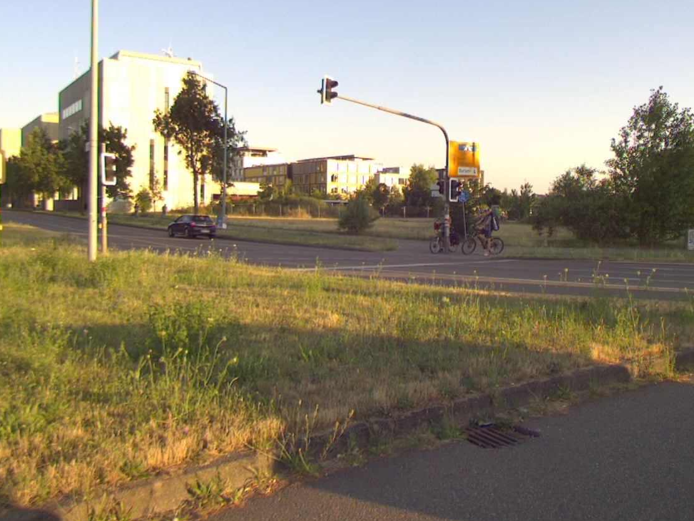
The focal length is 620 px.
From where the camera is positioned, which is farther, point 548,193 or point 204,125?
point 204,125

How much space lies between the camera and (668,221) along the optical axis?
3034 cm

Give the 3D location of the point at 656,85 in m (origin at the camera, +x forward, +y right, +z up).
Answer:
(29.71, 15.35, 8.32)

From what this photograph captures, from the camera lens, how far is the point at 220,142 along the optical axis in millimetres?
45761

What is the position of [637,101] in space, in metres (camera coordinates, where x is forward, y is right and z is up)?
(30.87, 14.94, 7.83)

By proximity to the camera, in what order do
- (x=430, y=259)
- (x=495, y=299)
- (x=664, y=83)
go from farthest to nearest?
(x=664, y=83), (x=430, y=259), (x=495, y=299)

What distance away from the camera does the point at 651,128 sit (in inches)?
1190

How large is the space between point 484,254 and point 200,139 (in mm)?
25899

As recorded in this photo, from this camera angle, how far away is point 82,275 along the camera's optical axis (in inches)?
460

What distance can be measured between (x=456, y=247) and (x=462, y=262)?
23.0 feet

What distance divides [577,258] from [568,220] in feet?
34.7

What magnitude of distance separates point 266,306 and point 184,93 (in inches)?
1579

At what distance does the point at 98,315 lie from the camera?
7440 millimetres

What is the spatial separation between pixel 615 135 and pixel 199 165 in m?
28.2

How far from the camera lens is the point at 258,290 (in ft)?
32.5

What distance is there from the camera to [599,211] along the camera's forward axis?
30912mm

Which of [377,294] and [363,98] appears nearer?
[377,294]

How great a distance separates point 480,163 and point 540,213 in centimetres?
749

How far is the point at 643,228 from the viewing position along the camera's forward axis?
101 feet

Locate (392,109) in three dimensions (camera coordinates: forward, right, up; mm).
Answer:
(23754, 1798, 5650)

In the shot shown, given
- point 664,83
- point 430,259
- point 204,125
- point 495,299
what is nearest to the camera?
point 495,299

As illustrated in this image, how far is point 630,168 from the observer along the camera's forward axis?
30094mm

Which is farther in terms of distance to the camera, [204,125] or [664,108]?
[204,125]
